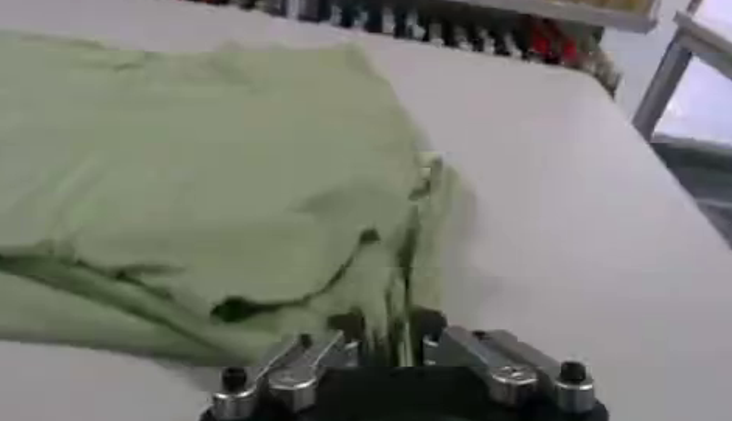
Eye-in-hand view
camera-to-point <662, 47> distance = 184.6 cm
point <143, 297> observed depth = 25.0 cm
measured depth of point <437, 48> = 67.3 cm
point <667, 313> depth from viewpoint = 32.7 cm
